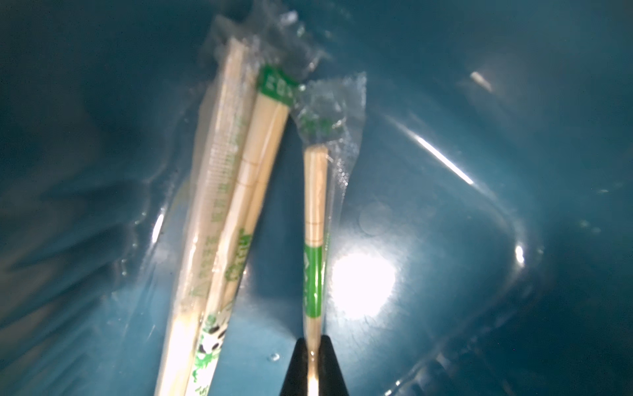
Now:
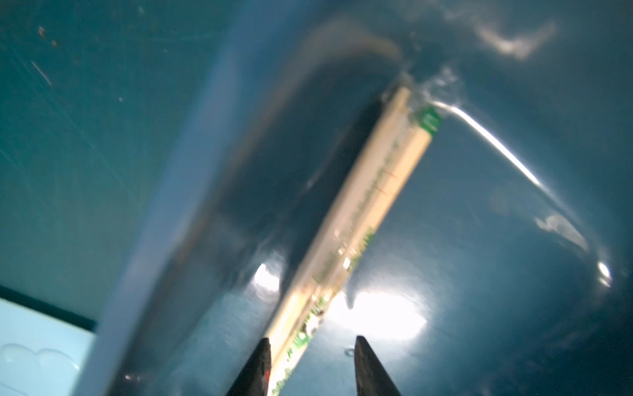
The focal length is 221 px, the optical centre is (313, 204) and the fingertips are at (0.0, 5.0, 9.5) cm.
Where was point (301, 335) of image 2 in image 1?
[201, 356]
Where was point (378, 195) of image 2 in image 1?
[237, 189]
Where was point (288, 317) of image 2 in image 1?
[179, 344]
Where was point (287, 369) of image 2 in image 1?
[200, 388]
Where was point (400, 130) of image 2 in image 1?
[242, 103]
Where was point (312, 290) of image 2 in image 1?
[200, 307]
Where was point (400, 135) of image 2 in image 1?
[243, 109]
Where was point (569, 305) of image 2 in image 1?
[495, 284]
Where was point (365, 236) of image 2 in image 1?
[238, 239]
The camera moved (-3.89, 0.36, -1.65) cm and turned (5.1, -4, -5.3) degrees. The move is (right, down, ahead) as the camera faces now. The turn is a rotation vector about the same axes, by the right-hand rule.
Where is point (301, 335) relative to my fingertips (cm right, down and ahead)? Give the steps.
In image 1: (201, 356)
Lens distortion: small
Without the rotation = (201, 356) rotated by (-5.1, 4, 5.3) degrees = (199, 370)
Parallax in x = 199 − 301 = -102 px
Pixels from centre = 199 − 313 = -114 px
Depth = (focal length × move right − pixels from centre × move ahead) / parallax = (221 × (-3.89) − (-114) × (-1.65)) / (-102) = (-859.69 − 188.1) / (-102) = -1047.79 / (-102) = 10.3 cm
Right of the camera ≈ -0.5 cm
Down from the camera ≈ 5.7 cm
From the fingertips = (right, down, depth) − fingertips = (-0.5, 5.7, 10.3) − (0.0, 5.0, 9.5) = (-0.5, 0.7, 0.8) cm
Between the fingers? yes
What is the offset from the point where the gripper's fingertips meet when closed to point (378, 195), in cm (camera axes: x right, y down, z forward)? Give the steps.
In image 1: (237, 189)
Lens distortion: small
Without the rotation = (237, 189) rotated by (-5.1, 4, 5.3) degrees = (255, 203)
Parallax in x = 255 − 378 = -123 px
Pixels from centre = 255 − 313 = -58 px
Depth = (focal length × move right − pixels from centre × move ahead) / parallax = (221 × (-3.89) − (-58) × (-1.65)) / (-123) = (-859.69 − 95.7) / (-123) = -955.39 / (-123) = 7.8 cm
Right of the camera = (x − centre x) × depth / focal length = (378 − 313) × 7.8 / 221 = 2.3 cm
Down from the camera = (y − centre y) × depth / focal length = (195 − 204) × 7.8 / 221 = -0.3 cm
From the fingertips = (right, down, depth) − fingertips = (2.3, -0.3, 7.8) − (0.0, 5.0, 9.5) = (2.3, -5.3, -1.7) cm
Between the fingers? no
